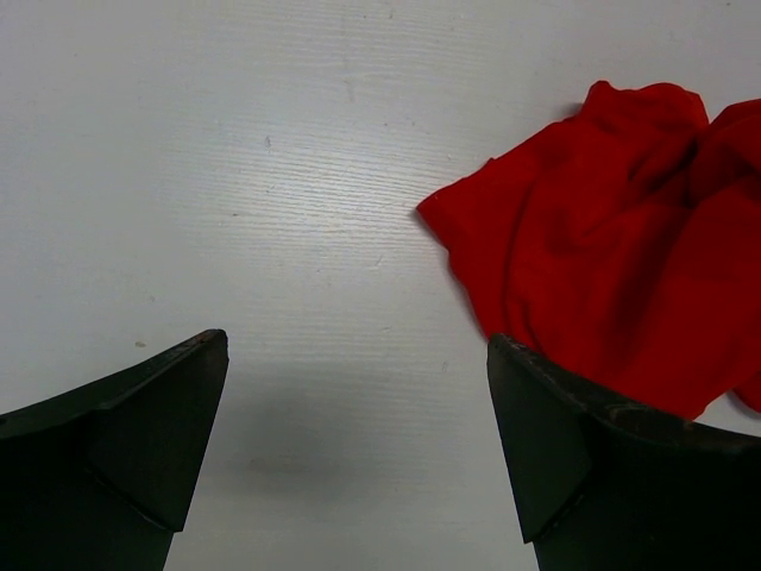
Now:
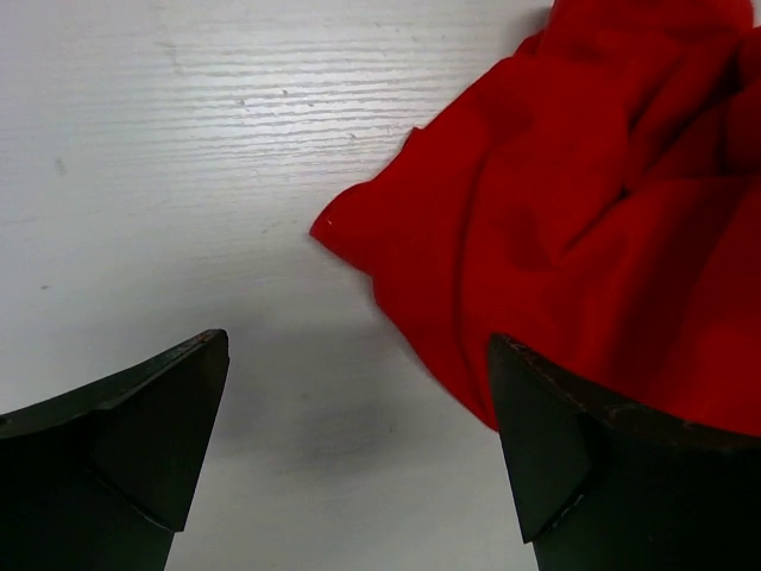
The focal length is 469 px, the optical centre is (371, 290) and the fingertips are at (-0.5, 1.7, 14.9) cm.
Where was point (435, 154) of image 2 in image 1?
[503, 174]
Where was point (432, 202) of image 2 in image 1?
[498, 201]
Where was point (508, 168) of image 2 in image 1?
[550, 185]
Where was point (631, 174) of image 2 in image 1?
[628, 202]
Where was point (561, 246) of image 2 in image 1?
[581, 232]
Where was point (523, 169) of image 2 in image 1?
[560, 186]
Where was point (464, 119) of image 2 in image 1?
[523, 156]
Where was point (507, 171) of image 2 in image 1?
[549, 187]
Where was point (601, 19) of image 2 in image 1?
[613, 109]
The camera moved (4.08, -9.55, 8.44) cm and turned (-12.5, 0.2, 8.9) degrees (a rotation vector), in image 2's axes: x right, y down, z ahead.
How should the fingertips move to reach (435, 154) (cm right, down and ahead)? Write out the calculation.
Match in image 1: (503, 174)
Lens distortion: small
With the camera's turn undone = (503, 174) rotated by (12.5, -0.2, -8.9) degrees = (483, 36)
Disparity in y = 36 − 154 = -118 px
Pixels from centre = 36 − 290 = -254 px
Depth = (focal length × move down − pixels from centre × move ahead) / disparity = (469 × (-9.55) − (-254) × 8.44) / (-118) = (-4478.95 − (-2143.76)) / (-118) = -2335.19 / (-118) = 19.8 cm
Right of the camera = (x − centre x) × depth / focal length = (435 − 371) × 19.8 / 469 = 2.7 cm
Down from the camera = (y − centre y) × depth / focal length = (154 − 290) × 19.8 / 469 = -5.7 cm
From the fingertips = (right, down, depth) − fingertips = (2.7, -5.7, 19.8) − (-0.5, 1.7, 14.9) = (3.2, -7.4, 4.9) cm
Is that point where the fingertips would close? no
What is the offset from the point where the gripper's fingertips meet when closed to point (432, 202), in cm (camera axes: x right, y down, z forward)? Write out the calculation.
Match in image 1: (498, 201)
Lens distortion: small
With the camera's turn undone = (498, 201) rotated by (12.5, -0.2, -8.9) degrees = (481, 69)
Disparity in y = 69 − 202 = -133 px
Pixels from centre = 69 − 290 = -221 px
Depth = (focal length × move down − pixels from centre × move ahead) / disparity = (469 × (-9.55) − (-221) × 8.44) / (-133) = (-4478.95 − (-1865.24)) / (-133) = -2613.71 / (-133) = 19.7 cm
Right of the camera = (x − centre x) × depth / focal length = (432 − 371) × 19.7 / 469 = 2.6 cm
Down from the camera = (y − centre y) × depth / focal length = (202 − 290) × 19.7 / 469 = -3.7 cm
From the fingertips = (right, down, depth) − fingertips = (2.6, -3.7, 19.7) − (-0.5, 1.7, 14.9) = (3.1, -5.4, 4.8) cm
Is that point where the fingertips would close? no
